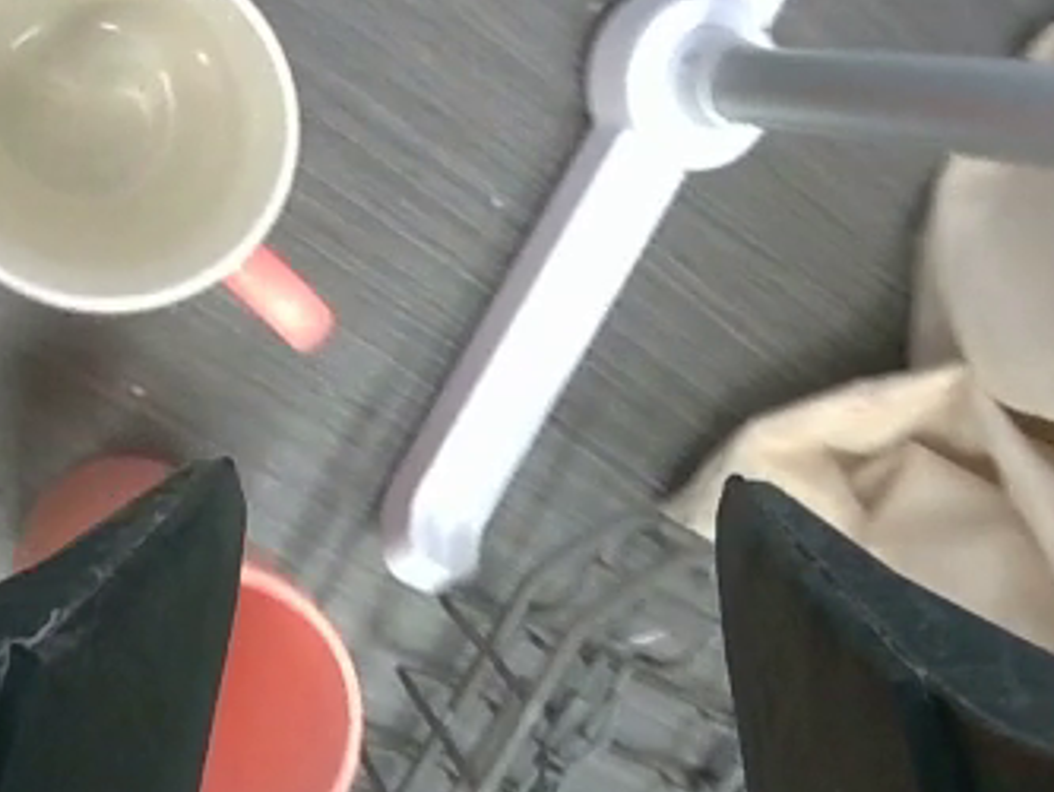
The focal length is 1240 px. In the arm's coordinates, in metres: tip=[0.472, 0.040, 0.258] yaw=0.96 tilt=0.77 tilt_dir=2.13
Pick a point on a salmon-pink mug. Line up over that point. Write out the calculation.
Salmon-pink mug: pixel (96, 83)
Where the gripper would land: (242, 300)
Offset right in the image ≈ -0.026 m
Offset up in the image ≈ 0.051 m
Image right, in the arm's axes = (cos(yaw), sin(yaw)) = (cos(0.96), sin(0.96)) = (0.574, 0.819)
Image up, in the arm's axes = (-sin(yaw), cos(yaw)) = (-0.819, 0.574)
Move = offset right × image right + offset up × image up = -0.026 × (0.574, 0.819) + 0.051 × (-0.819, 0.574) = (-0.057, 0.008) m
Goal = tip + move = (0.472, 0.040) + (-0.057, 0.008) = (0.415, 0.048) m
Length of the move = √((-0.057)² + 0.008²) = 0.058 m
Already lined up (within 0.02 m)? 0.058 ≥ 0.02, so no
